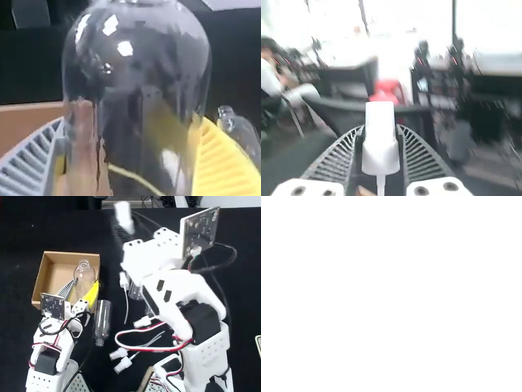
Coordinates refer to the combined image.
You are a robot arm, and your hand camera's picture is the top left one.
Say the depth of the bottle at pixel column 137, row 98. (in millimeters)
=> 94 millimeters.
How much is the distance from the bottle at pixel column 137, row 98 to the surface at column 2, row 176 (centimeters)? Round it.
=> About 4 centimeters apart.
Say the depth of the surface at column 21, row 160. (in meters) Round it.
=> 0.10 meters.
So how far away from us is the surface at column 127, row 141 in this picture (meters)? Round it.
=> 0.10 meters, roughly.
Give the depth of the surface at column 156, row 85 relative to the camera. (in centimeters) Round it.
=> Estimated at 9 centimeters.
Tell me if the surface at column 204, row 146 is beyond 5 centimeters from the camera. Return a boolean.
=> True
